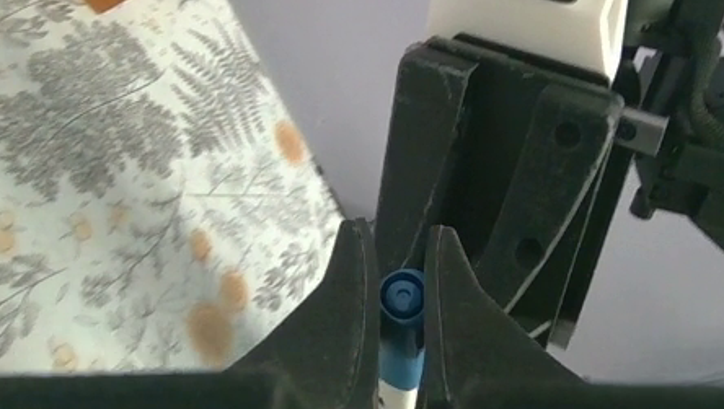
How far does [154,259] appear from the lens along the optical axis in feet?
1.380

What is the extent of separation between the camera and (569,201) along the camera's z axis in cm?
18.4

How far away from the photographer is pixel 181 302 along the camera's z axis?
429 millimetres

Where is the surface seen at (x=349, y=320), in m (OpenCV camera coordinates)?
(-0.001, 0.015, 0.094)

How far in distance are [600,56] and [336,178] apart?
1.693 ft

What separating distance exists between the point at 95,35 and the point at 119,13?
3.6cm

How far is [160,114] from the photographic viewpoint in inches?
18.44

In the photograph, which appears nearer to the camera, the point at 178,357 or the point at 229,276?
the point at 178,357

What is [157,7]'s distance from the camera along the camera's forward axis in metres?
0.506

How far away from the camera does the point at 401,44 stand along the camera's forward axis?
654 mm

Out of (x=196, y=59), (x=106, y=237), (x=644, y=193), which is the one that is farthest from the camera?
(x=196, y=59)

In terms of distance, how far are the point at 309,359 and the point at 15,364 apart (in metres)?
0.286

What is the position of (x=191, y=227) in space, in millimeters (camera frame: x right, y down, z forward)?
(-107, 14, 460)

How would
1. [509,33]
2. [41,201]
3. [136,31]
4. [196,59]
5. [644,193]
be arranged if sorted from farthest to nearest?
[196,59]
[136,31]
[41,201]
[644,193]
[509,33]

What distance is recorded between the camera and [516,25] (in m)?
0.201

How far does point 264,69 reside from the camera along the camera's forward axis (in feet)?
2.046

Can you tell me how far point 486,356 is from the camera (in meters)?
0.081

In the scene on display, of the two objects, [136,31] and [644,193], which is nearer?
[644,193]

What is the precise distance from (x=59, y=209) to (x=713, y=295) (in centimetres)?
60.0

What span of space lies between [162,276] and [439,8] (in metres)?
0.272

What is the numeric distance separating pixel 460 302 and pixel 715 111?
0.216 metres

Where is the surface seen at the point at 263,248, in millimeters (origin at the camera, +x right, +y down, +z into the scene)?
(-71, 31, 526)

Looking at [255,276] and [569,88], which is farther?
[255,276]
